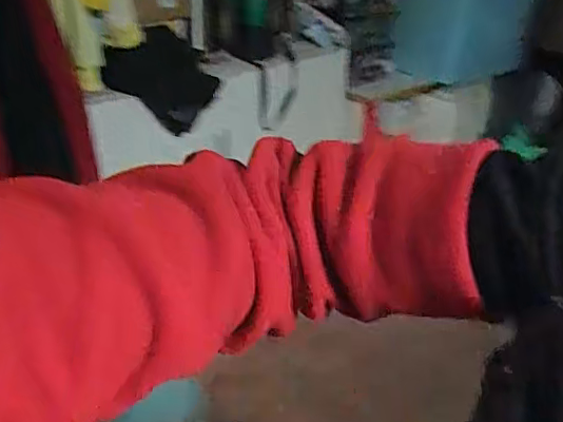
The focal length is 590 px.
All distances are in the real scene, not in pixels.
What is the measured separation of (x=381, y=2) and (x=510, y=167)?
1553 millimetres

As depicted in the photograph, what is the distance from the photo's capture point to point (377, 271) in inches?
11.51

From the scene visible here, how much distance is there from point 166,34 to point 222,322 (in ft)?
4.405

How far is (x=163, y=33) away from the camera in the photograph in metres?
1.494

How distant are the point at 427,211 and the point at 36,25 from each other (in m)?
1.005

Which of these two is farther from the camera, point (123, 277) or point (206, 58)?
point (206, 58)

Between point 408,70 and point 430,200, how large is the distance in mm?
1639

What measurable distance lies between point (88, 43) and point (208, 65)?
0.555 meters

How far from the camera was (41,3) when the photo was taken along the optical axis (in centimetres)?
104.9

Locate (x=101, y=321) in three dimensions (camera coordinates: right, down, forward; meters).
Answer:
(-0.072, 0.044, 0.236)

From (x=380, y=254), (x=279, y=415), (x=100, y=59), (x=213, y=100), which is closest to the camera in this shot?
(x=380, y=254)

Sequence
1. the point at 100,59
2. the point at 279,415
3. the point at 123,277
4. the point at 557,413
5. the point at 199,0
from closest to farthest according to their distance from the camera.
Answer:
the point at 557,413 < the point at 123,277 < the point at 100,59 < the point at 279,415 < the point at 199,0

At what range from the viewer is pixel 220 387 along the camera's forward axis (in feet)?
5.670

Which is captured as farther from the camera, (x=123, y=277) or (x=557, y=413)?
(x=123, y=277)

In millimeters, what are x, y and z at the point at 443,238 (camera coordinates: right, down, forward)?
(69, 12, 253)

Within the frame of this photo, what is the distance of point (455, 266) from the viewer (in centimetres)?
26.0

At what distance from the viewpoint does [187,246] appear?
10.51 inches

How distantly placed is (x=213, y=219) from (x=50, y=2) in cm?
93.4

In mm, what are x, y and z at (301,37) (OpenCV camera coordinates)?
(61, -538, 1831)

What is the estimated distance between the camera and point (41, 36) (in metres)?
1.067

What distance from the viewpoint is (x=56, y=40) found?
3.541 ft

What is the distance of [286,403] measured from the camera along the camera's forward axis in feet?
5.639

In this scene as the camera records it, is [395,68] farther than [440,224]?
Yes
